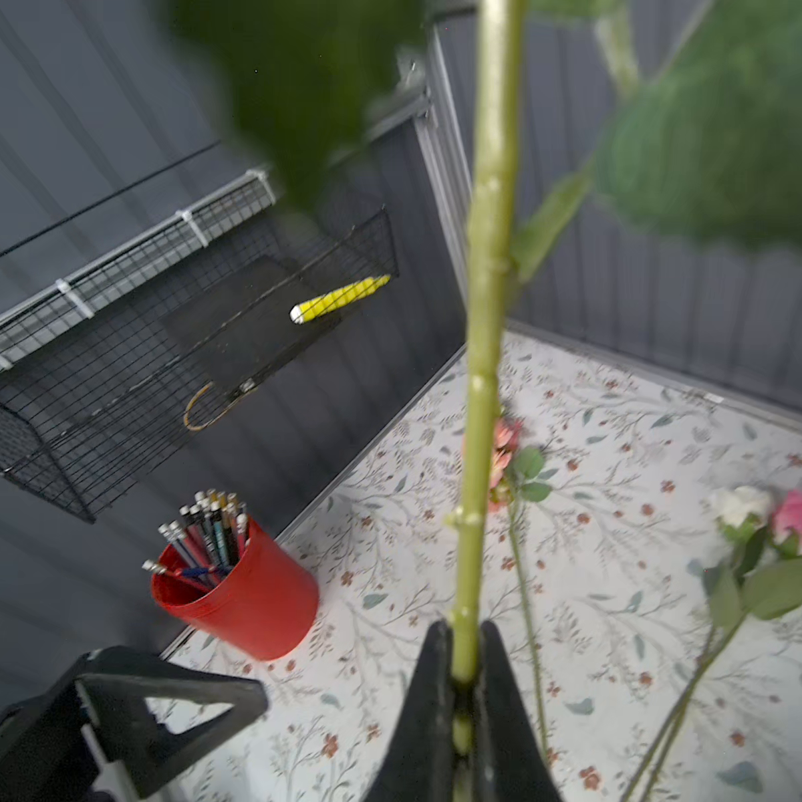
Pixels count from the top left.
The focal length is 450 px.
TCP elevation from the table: 41.2 cm
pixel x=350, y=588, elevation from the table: 0.0 cm
